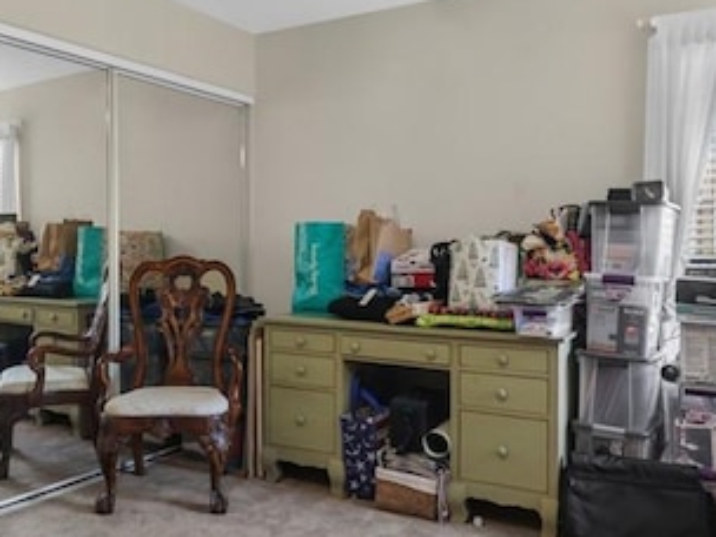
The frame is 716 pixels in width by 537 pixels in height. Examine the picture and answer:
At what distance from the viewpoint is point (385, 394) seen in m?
3.58

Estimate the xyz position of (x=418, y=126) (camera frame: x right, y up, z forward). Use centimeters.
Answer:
(33, 82, 377)

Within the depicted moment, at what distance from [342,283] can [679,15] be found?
2.08 metres

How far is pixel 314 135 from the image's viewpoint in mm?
4128

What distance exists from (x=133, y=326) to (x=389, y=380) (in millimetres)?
1396

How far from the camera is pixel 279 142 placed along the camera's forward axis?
426 cm

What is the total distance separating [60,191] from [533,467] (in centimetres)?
254

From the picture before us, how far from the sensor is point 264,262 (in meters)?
4.36

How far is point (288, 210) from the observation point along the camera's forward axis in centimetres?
424

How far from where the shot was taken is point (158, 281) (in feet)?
11.7

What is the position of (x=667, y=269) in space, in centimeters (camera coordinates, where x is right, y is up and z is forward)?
(139, 0, 307)

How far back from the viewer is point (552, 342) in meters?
2.78

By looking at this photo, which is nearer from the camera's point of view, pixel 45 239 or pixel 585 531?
pixel 585 531

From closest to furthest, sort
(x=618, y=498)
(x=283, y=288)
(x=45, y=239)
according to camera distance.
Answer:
(x=618, y=498) < (x=45, y=239) < (x=283, y=288)

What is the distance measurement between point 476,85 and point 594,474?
6.68 feet

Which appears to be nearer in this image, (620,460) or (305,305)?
(620,460)

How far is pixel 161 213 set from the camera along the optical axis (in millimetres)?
3760

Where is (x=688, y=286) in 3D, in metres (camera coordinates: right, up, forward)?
(1.38, -0.07, 2.87)

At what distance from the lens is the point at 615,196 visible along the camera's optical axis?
9.74 ft

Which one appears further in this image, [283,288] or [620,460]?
[283,288]

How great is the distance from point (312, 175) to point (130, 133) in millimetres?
1136

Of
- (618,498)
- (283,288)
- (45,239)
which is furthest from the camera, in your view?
(283,288)

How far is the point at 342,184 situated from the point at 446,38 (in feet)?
3.37
